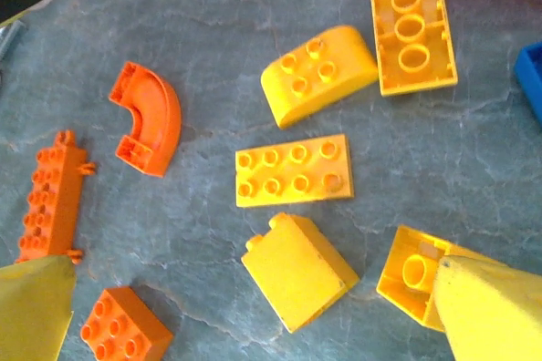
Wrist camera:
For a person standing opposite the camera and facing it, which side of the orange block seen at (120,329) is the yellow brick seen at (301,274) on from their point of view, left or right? left
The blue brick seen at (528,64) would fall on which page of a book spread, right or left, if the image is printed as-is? right
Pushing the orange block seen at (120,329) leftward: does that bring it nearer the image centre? no
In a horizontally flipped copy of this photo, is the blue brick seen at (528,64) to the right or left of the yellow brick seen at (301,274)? left
